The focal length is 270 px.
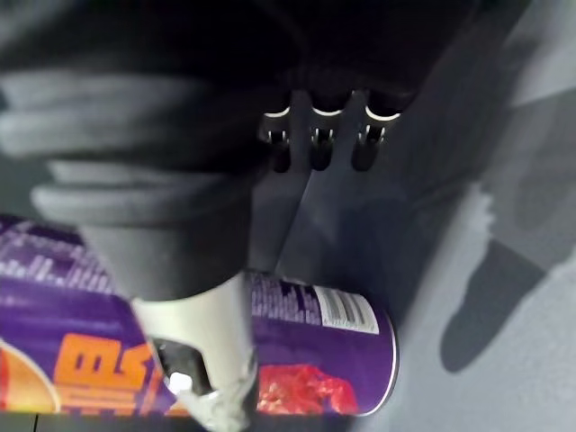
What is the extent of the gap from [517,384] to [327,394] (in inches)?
3.26

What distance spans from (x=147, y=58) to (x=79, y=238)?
102 mm

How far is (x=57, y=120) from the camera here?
0.142ft

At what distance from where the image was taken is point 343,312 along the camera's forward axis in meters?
0.150

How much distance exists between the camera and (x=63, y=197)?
0.052 meters

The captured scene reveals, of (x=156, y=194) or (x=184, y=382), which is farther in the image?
(x=184, y=382)

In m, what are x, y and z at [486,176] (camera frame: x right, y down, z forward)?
(0.103, -0.025, 0.136)

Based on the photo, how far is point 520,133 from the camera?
0.407ft

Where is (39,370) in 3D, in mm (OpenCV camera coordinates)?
(-85, 50, 95)

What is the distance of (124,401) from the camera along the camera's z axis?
0.342 ft

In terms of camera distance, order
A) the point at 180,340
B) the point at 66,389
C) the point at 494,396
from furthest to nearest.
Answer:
the point at 494,396 > the point at 66,389 > the point at 180,340

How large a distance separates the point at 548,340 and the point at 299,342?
0.102 m

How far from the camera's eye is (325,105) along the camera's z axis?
4.89 inches

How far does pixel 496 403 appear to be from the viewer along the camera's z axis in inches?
4.78

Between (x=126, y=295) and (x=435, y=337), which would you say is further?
(x=435, y=337)

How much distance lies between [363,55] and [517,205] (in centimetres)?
11.0

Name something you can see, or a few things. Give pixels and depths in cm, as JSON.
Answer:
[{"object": "purple chips can", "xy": [301, 354], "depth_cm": 13.0}]

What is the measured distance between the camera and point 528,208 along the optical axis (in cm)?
11.9
